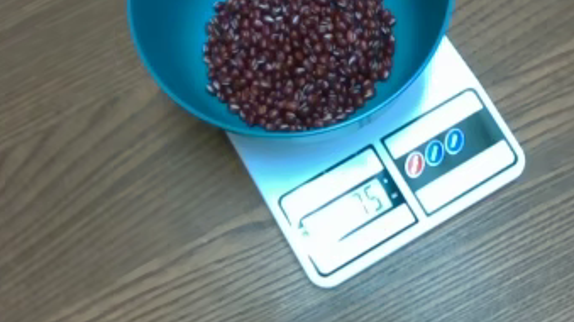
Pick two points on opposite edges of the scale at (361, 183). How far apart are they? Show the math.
Real span ≈ 15.1 cm
Edges: (273, 216), (485, 95)
Apparent span = √((485 - 273)² + (216 - 95)²) = 244 px
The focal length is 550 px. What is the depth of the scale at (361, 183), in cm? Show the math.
Distance from the camera = focal length · real span / apparent span = 550 · 15.1 / 244 = 34.0 cm
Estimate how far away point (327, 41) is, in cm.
32.8
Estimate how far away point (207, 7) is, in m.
0.339
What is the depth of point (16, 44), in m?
0.397
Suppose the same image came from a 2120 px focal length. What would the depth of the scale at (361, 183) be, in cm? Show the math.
Distance from the camera = focal length · real span / apparent span = 2120 · 15.1 / 244 = 131.2 cm
